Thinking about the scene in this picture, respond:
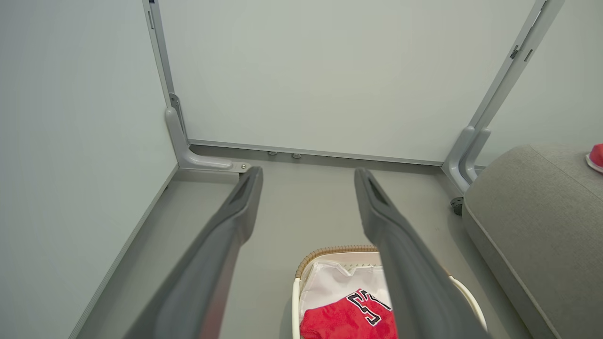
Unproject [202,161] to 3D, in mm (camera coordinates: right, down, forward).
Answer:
(-288, -2, 670)

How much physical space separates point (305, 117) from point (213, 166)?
32.0 cm

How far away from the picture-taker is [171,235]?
577mm

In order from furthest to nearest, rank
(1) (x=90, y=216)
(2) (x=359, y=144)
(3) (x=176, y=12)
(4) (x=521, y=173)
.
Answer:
(2) (x=359, y=144) > (3) (x=176, y=12) > (4) (x=521, y=173) > (1) (x=90, y=216)

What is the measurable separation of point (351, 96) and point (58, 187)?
0.667m

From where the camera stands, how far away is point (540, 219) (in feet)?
1.428

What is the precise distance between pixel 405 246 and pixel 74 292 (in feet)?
1.634

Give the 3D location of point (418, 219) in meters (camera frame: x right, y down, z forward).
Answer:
(0.368, 0.178, 0.716)

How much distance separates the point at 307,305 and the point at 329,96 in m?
0.542

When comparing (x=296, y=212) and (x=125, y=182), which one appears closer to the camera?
(x=125, y=182)

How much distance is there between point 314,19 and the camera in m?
0.567

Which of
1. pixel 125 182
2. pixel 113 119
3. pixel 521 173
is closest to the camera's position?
pixel 113 119

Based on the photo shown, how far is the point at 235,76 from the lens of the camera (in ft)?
2.117

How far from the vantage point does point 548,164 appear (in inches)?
18.06

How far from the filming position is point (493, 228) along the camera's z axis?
53.4cm

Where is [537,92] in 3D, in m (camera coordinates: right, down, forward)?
(0.750, -0.225, 0.693)

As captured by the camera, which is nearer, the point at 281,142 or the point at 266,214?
the point at 266,214

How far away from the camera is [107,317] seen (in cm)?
42.1

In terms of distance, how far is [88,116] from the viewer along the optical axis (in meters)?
0.337

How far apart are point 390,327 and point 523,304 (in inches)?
13.06

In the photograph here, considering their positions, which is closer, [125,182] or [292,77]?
[125,182]

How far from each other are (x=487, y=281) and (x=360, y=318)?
0.429 metres

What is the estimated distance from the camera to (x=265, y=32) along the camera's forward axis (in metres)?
0.581
